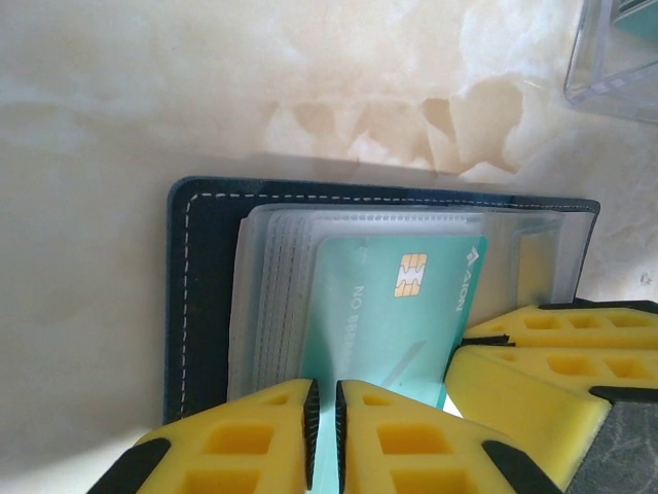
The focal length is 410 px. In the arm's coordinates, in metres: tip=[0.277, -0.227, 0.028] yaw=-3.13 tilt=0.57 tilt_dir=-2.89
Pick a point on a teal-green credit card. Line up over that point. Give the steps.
Teal-green credit card: at (380, 309)
Going straight down, the gripper lands at: (323, 396)
Offset right in the picture ≈ 0.015 m
Offset up in the picture ≈ 0.019 m
Picture right, in the arm's axes = (cos(yaw), sin(yaw)) = (cos(-3.13), sin(-3.13)) = (-1.000, -0.012)
Picture up, in the arm's axes = (-sin(yaw), cos(yaw)) = (0.012, -1.000)
Move = offset right × picture right + offset up × picture up = 0.015 × (-1.000, -0.012) + 0.019 × (0.012, -1.000) = (-0.015, -0.019) m
New position = tip + move = (0.277, -0.227) + (-0.015, -0.019) = (0.262, -0.246) m
Length of the move = √((-0.015)² + (-0.019)²) = 0.024 m
Lined up to begin with (within 0.02 m)? 0.024 ≥ 0.02, so no
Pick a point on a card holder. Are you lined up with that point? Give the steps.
Card holder: at (206, 288)
Going straight down, the gripper lands at: (323, 396)
Offset right in the picture ≈ -0.023 m
Offset up in the picture ≈ 0.030 m
Picture right, in the arm's axes = (cos(yaw), sin(yaw)) = (cos(-3.13), sin(-3.13)) = (-1.000, -0.012)
Picture up, in the arm's axes = (-sin(yaw), cos(yaw)) = (0.012, -1.000)
Move = offset right × picture right + offset up × picture up = -0.023 × (-1.000, -0.012) + 0.030 × (0.012, -1.000) = (0.023, -0.030) m
New position = tip + move = (0.277, -0.227) + (0.023, -0.030) = (0.300, -0.257) m
Length of the move = √(0.023² + (-0.030)²) = 0.038 m
Lined up (within 0.02 m)? 0.038 ≥ 0.02, so no
